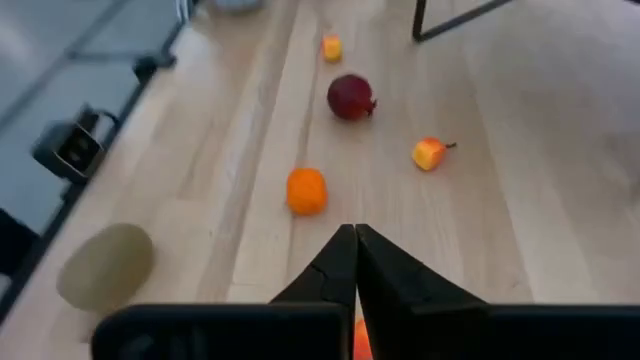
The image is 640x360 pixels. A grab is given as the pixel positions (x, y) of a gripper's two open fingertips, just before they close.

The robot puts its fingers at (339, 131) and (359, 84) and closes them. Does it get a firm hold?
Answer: Yes

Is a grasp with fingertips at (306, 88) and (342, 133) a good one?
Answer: No

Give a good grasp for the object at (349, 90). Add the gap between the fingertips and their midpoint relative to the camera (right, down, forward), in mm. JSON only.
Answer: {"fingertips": [[318, 98], [387, 115]], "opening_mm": 82, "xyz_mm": [34, -84, 359]}

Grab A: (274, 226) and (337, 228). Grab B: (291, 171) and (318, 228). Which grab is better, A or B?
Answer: B

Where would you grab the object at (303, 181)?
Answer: [[278, 197], [338, 196]]

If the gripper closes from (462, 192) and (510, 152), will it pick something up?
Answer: No

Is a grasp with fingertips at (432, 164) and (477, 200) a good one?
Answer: No

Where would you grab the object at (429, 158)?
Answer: [[405, 145], [446, 178]]

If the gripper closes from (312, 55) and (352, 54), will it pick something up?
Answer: Yes

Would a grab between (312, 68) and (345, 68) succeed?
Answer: No

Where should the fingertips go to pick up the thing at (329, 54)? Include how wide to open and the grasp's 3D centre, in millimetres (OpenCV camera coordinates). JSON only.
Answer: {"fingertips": [[317, 55], [349, 52]], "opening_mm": 43, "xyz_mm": [16, -172, 432]}

